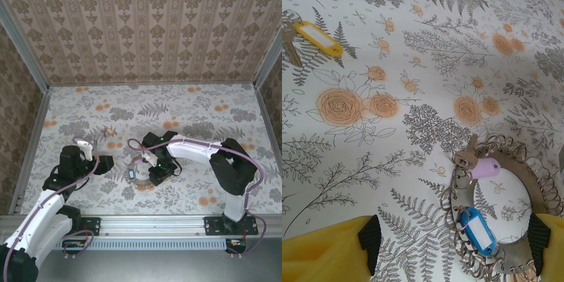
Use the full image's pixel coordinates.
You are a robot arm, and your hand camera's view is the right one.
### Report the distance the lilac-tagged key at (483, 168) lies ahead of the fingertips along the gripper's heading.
I'd say 15.3 centimetres.

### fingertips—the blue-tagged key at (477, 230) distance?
It's 14.3 centimetres.

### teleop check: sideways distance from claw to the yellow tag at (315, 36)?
Roughly 13.8 centimetres to the left for the yellow tag at (315, 36).

